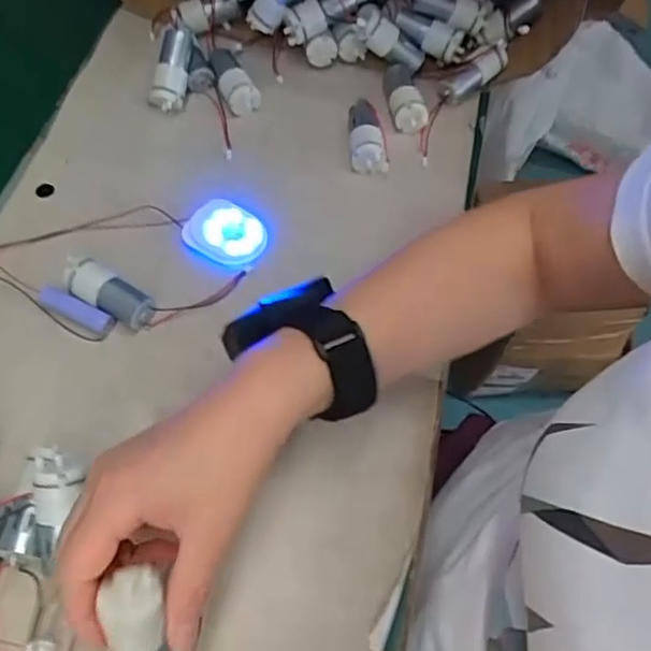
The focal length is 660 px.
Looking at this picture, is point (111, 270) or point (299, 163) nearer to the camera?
point (111, 270)

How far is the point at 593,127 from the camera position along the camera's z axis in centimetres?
150.7

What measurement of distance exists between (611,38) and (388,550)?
1.382 meters

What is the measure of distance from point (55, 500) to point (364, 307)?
0.193 m

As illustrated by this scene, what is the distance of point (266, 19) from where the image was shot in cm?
54.9

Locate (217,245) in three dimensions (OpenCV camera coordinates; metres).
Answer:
(-0.077, -0.057, 0.468)

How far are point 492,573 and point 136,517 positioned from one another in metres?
0.191

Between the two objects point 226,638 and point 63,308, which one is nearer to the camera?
point 226,638

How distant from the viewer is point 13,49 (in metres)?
1.247

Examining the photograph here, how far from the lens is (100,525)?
0.274 meters

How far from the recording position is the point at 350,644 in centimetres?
34.3

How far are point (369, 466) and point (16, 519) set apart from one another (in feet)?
0.644

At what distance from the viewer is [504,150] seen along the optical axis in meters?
1.420

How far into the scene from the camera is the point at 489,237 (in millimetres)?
368

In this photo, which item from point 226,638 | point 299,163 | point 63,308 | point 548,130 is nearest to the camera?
point 226,638

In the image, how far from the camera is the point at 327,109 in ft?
1.827

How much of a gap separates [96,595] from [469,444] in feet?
1.074

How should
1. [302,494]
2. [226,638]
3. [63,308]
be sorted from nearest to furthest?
[226,638] → [302,494] → [63,308]

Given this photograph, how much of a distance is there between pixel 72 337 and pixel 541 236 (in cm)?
29.9

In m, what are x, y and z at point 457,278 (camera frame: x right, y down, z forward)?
(0.074, -0.026, 0.368)

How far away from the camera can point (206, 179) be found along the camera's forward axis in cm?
52.3

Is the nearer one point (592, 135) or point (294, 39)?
point (294, 39)

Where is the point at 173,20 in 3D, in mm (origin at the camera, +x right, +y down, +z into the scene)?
(-132, -264, 571)
